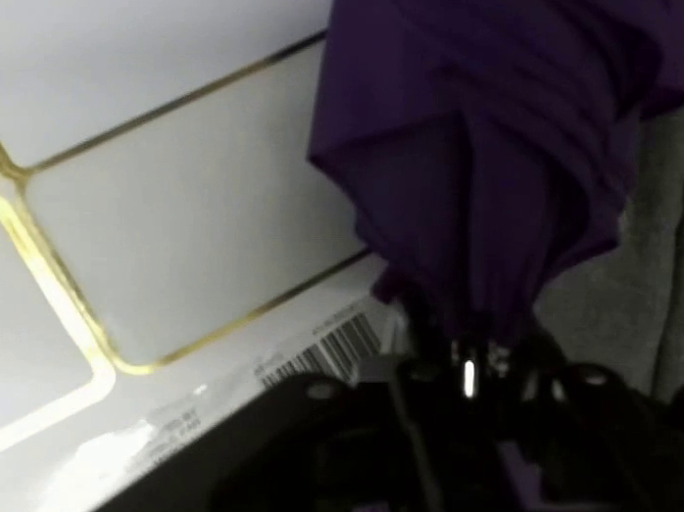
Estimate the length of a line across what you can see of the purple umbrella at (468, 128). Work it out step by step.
Actual span ≈ 6.8 cm
Opposite edges: (312, 128), (640, 128)
Span in the image = 640 - 312 = 328 px
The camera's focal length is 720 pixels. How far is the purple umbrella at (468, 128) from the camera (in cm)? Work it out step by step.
Depth = focal length × actual span / span in the image = 720 × 6.8 / 328 = 14.9 cm
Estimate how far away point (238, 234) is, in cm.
17.4
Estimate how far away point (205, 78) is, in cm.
16.0
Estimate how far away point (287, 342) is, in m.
0.19
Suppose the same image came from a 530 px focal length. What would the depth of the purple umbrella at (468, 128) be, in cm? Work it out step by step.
Depth = focal length × actual span / span in the image = 530 × 6.8 / 328 = 11.0 cm
